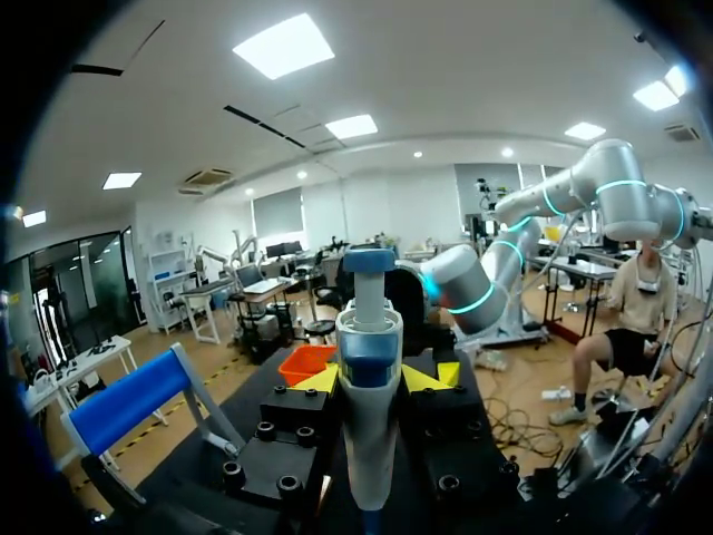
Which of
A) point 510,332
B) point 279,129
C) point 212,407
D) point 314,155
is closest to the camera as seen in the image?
point 212,407

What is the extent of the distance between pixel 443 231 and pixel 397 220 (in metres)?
1.087

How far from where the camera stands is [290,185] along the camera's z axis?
5.153m

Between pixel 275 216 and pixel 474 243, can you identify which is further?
pixel 275 216

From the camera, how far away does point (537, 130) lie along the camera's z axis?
2.456m

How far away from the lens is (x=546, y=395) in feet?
3.719

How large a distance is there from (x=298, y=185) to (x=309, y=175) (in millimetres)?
884

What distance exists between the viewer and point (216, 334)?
2.657 m

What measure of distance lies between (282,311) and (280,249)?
3421 mm

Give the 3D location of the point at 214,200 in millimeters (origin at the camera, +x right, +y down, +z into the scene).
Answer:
(-3707, -1896, 4617)

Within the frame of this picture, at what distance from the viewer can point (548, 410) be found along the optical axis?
1.009m

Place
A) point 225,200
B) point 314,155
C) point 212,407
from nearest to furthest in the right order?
point 212,407 < point 314,155 < point 225,200

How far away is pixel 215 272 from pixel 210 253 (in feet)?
9.305

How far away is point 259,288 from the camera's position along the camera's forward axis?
84.92 inches

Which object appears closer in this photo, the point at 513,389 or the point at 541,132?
the point at 513,389

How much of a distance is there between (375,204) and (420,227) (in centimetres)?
113.8

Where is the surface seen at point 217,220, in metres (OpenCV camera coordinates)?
(-3.660, -1.424, 4.809)

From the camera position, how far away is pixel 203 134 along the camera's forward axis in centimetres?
182.7

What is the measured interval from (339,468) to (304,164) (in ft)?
14.200

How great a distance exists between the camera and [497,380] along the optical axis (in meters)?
1.483

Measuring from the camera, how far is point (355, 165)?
4478 millimetres

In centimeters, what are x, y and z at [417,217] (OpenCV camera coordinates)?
(110.1, -135.4, 510.1)
